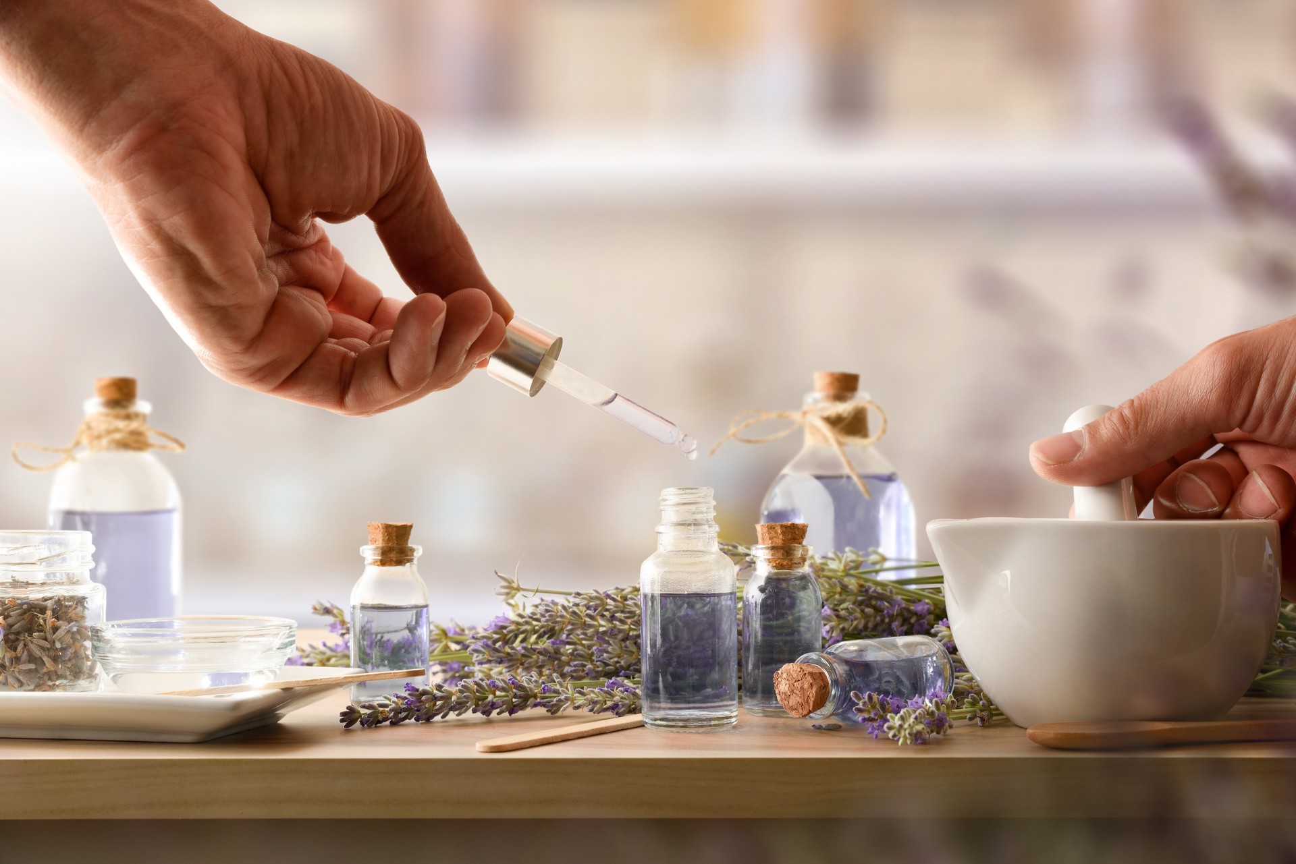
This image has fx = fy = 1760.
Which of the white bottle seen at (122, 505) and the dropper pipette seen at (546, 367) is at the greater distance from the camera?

The white bottle

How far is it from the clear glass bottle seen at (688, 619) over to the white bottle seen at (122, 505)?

0.223 metres

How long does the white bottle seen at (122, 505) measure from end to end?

0.078 metres

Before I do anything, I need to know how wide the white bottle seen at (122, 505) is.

0.043 metres

